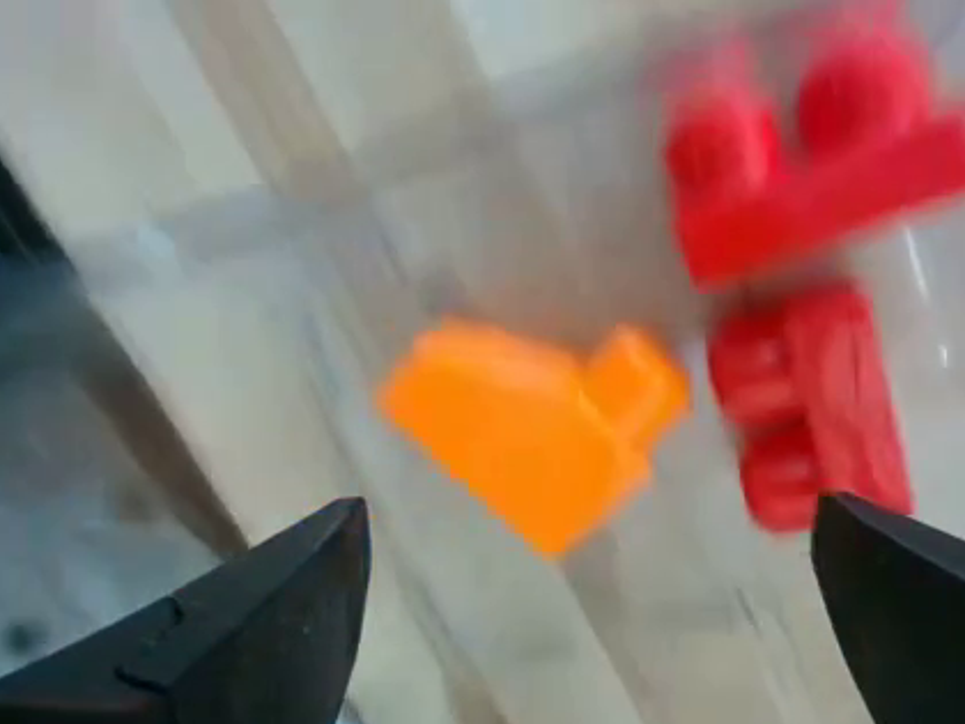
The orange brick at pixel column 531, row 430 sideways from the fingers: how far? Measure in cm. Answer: 1.3 cm to the left, roughly.
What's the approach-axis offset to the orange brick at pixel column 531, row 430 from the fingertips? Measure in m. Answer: 0.076 m or so.
